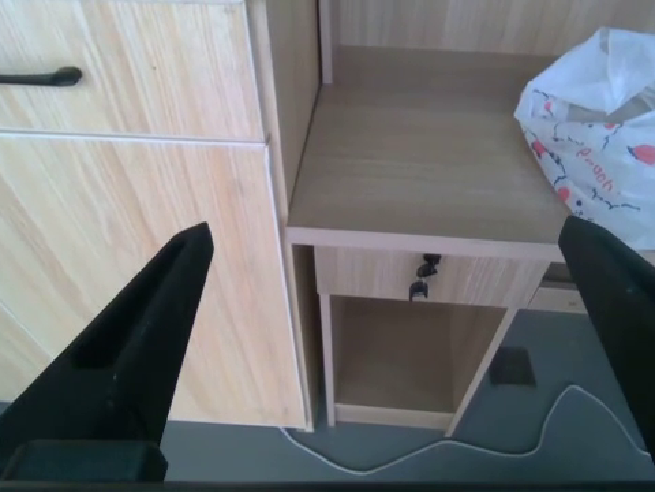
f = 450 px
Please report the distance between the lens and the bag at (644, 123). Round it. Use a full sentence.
Relative to the camera, the bag at (644, 123) sits at a depth of 47 centimetres.

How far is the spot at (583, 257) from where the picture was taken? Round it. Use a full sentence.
The spot at (583, 257) is at a depth of 12 centimetres.

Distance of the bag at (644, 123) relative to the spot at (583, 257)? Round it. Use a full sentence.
The vector from the spot at (583, 257) to the bag at (644, 123) has a length of 46 centimetres.

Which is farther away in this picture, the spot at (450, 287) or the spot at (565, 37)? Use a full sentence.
Depth comparison of the spot at (450, 287) and the spot at (565, 37): the farther is the spot at (565, 37).

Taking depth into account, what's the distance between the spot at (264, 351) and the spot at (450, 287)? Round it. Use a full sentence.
The spot at (264, 351) and the spot at (450, 287) sit about 32 centimetres from each other.

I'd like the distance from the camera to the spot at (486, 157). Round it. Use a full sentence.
As far as I can tell, the spot at (486, 157) is 59 centimetres from the camera.

